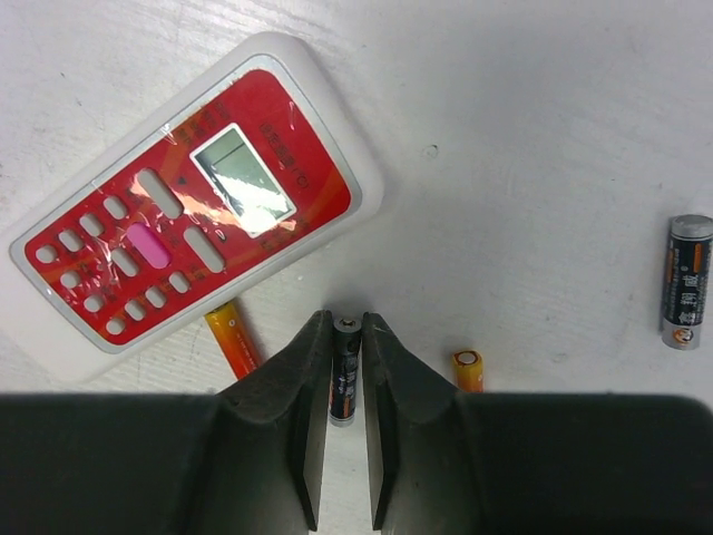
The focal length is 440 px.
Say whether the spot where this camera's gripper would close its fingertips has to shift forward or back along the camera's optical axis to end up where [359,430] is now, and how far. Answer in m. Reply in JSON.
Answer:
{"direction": "forward", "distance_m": 0.023}

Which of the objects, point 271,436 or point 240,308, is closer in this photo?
point 271,436

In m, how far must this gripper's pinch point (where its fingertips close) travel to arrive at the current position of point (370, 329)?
0.03

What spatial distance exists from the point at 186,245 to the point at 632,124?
0.417 feet

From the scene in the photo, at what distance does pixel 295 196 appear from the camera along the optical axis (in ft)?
0.38

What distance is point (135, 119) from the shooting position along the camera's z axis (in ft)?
0.41

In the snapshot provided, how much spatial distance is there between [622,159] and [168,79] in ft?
0.42

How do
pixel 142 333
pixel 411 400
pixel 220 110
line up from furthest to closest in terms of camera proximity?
1. pixel 142 333
2. pixel 220 110
3. pixel 411 400

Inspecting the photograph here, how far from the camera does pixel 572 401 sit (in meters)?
0.03

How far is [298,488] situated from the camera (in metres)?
0.07

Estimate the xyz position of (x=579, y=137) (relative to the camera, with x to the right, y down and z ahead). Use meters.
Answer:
(0.063, -0.036, 0.121)

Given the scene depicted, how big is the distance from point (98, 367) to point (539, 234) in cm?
15.0

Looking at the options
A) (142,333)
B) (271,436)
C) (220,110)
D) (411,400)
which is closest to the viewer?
(271,436)

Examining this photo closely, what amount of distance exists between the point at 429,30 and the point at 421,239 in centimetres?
5.8

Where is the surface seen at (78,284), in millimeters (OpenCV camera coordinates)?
(-83, 6, 131)

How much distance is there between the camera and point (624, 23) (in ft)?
0.36

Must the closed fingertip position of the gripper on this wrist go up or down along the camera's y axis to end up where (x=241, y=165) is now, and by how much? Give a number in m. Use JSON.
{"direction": "up", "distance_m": 0.045}

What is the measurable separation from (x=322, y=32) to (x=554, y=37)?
0.06m

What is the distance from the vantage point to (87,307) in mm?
134

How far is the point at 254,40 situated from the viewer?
103mm

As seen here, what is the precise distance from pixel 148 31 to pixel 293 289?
0.276ft

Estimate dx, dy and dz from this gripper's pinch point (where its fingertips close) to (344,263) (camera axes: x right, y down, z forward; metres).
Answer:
(0.000, -0.020, -0.008)

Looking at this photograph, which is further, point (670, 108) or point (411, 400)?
point (670, 108)

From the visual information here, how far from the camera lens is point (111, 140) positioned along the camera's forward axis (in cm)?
12.8

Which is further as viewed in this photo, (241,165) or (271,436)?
(241,165)

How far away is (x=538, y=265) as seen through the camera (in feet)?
0.45

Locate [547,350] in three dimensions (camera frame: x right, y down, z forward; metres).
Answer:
(0.067, 0.029, 0.151)
